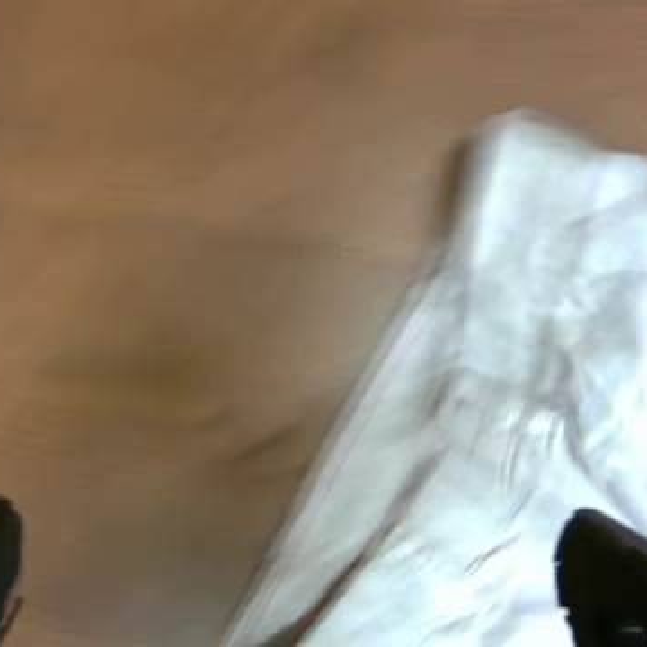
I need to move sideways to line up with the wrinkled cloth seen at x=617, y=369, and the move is sixteen centimetres right.
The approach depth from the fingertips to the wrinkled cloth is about seventeen centimetres.
